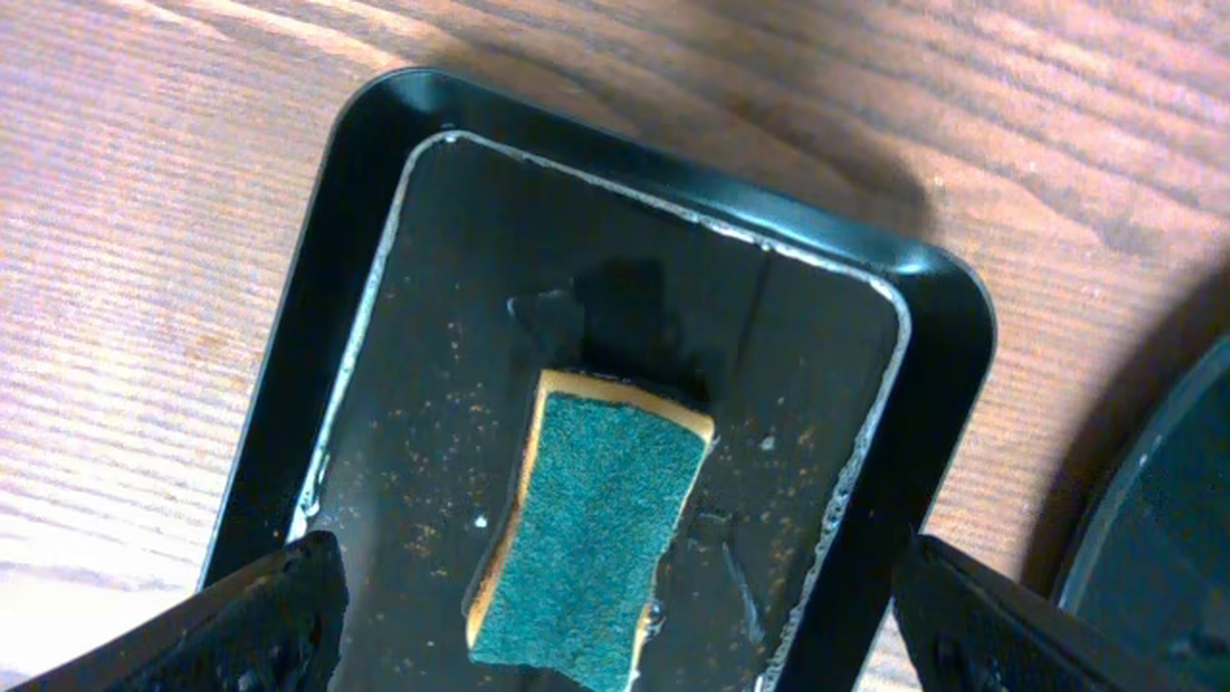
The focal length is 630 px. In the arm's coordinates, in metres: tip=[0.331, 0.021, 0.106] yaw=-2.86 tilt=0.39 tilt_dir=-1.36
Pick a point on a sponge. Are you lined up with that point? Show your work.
Sponge: pixel (587, 529)
Spot straight below the gripper: (608, 442)
Gap right in the image ≈ -0.006 m
Gap up in the image ≈ -0.027 m
Image right, in the arm's axes = (cos(yaw), sin(yaw)) = (cos(-2.86), sin(-2.86)) = (-0.961, -0.278)
Image up, in the arm's axes = (-sin(yaw), cos(yaw)) = (0.278, -0.961)
Move = gap right × image right + gap up × image up = -0.006 × (-0.961, -0.278) + (-0.027) × (0.278, -0.961) = (-0.002, 0.028) m
New position = tip + move = (0.331, 0.021) + (-0.002, 0.028) = (0.329, 0.049) m
Length of the move = √((-0.002)² + 0.028²) = 0.028 m
Lined up (within 0.02 m)? 0.028 ≥ 0.02, so no
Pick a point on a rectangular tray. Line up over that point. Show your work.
Rectangular tray: pixel (387, 289)
Spot straight below the gripper: (608, 442)
Gap right in the image ≈ -0.072 m
Gap up in the image ≈ 0.045 m
Image right, in the arm's axes = (cos(yaw), sin(yaw)) = (cos(-2.86), sin(-2.86)) = (-0.961, -0.278)
Image up, in the arm's axes = (-sin(yaw), cos(yaw)) = (0.278, -0.961)
Move = gap right × image right + gap up × image up = -0.072 × (-0.961, -0.278) + 0.045 × (0.278, -0.961) = (0.082, -0.023) m
New position = tip + move = (0.331, 0.021) + (0.082, -0.023) = (0.413, -0.002) m
Length of the move = √(0.082² + (-0.023)²) = 0.085 m
Lined up before the move (within 0.02 m)? 0.085 ≥ 0.02, so no
